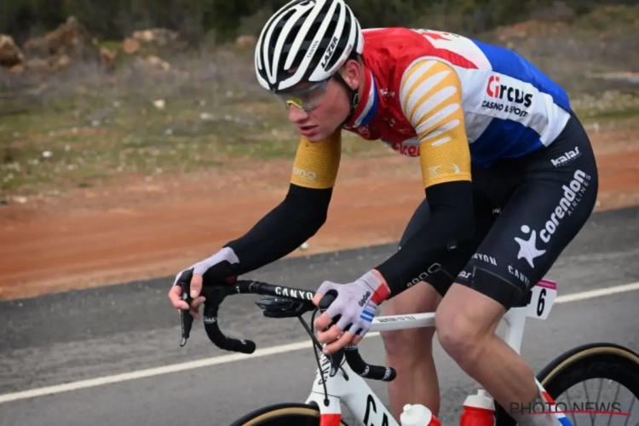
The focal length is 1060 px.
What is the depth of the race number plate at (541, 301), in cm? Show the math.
Endpoints: (548, 279), (537, 318)
Actual span ≈ 14.6 cm
Apparent span = √((548 - 537)² + (318 - 279)²) = 41 px
Depth = focal length × actual span / apparent span = 1060 × 14.6 / 41 = 377.5 cm
